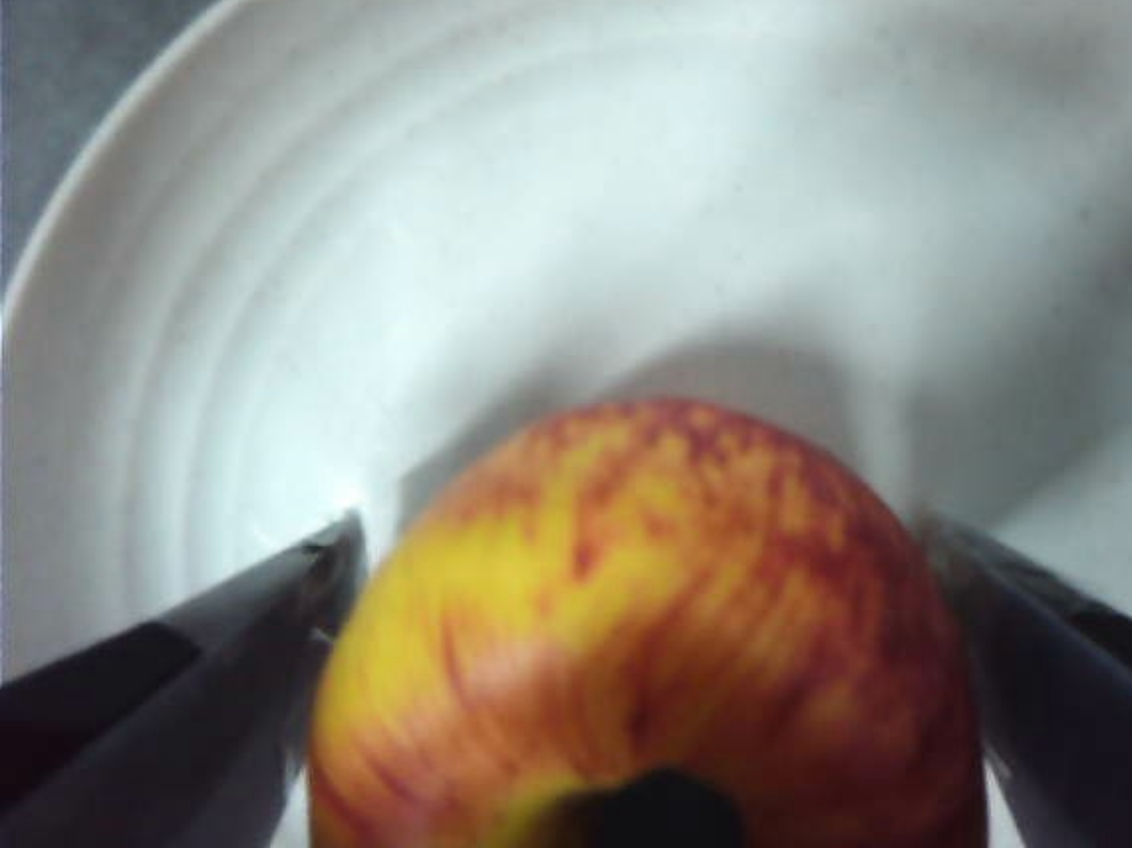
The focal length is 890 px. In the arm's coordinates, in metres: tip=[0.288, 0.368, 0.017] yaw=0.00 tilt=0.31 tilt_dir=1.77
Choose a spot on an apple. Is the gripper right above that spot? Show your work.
Apple: pixel (660, 600)
Spot straight below the gripper: (650, 541)
Error right in the picture ≈ 0.004 m
Error up in the picture ≈ 0.010 m, ignoring height (the point only appears below the landing spot because of the viewpoint)
Picture right, in the arm's axes = (cos(yaw), sin(yaw)) = (cos(0.00), sin(0.00)) = (1.000, 0.000)
Picture up, in the arm's axes = (-sin(yaw), cos(yaw)) = (0.000, 1.000)
Move = error right × picture right + error up × picture up = 0.004 × (1.000, 0.000) + 0.010 × (0.000, 1.000) = (0.004, 0.010) m
Target = tip + move = (0.288, 0.368) + (0.004, 0.010) = (0.292, 0.378) m
Length of the move = √(0.004² + 0.010²) = 0.011 m
Lined up (within 0.02 m)? 0.011 < 0.02, so yes
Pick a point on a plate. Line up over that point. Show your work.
Plate: pixel (898, 177)
Spot straight below the gripper: (650, 541)
Error right in the picture ≈ 0.034 m
Error up in the picture ≈ 0.053 m
Picture right, in the arm's axes = (cos(yaw), sin(yaw)) = (cos(0.00), sin(0.00)) = (1.000, 0.000)
Picture up, in the arm's axes = (-sin(yaw), cos(yaw)) = (0.000, 1.000)
Move = error right × picture right + error up × picture up = 0.034 × (1.000, 0.000) + 0.053 × (0.000, 1.000) = (0.034, 0.053) m
Target = tip + move = (0.288, 0.368) + (0.034, 0.053) = (0.322, 0.421) m
Length of the move = √(0.034² + 0.053²) = 0.063 m
Lined up before moving (within 0.02 m)? 0.063 ≥ 0.02, so no
